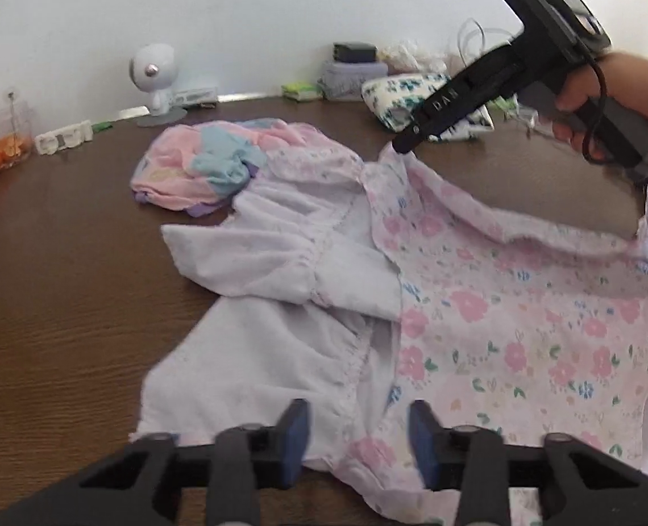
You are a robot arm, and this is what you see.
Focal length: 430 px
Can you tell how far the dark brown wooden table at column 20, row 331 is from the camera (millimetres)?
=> 251 millimetres
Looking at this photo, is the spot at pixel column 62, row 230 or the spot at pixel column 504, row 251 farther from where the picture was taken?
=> the spot at pixel column 62, row 230
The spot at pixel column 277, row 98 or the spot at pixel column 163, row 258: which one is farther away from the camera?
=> the spot at pixel column 277, row 98
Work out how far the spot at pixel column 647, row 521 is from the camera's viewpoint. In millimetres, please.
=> 44 millimetres
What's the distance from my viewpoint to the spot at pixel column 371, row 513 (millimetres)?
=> 158 millimetres
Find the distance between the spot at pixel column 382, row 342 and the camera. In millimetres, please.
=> 227 millimetres
